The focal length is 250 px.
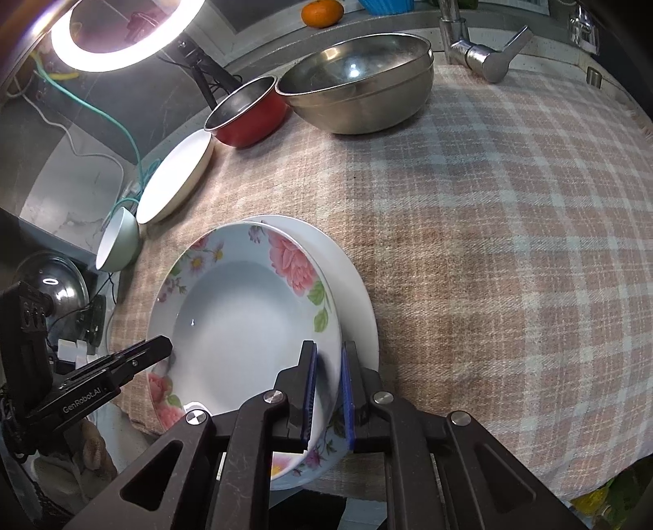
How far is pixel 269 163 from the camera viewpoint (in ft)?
0.801

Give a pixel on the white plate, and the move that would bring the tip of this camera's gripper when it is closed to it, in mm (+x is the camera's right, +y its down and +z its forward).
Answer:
(355, 285), offset (14, -35, 7)

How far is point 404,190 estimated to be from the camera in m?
0.173

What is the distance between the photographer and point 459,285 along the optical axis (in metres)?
0.140

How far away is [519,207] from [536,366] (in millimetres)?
108

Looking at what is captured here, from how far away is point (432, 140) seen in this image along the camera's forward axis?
17.5 cm

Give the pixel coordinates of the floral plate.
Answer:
[241, 326]

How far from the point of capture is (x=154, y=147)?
0.476 m

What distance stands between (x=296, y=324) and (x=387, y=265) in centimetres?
7.0

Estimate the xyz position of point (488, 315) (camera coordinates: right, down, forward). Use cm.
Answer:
(9.6, 2.0, 12.8)

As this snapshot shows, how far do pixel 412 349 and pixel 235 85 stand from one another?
431 mm

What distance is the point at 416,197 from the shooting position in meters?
0.168

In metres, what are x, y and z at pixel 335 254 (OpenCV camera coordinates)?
(0.004, -0.017, 0.146)

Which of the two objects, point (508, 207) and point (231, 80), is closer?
point (508, 207)

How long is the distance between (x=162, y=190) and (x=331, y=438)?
1.415ft

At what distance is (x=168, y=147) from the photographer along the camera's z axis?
1.562ft

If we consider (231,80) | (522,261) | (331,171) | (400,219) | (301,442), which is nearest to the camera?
(301,442)

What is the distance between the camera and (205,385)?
0.172m

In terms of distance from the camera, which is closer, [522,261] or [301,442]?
[301,442]
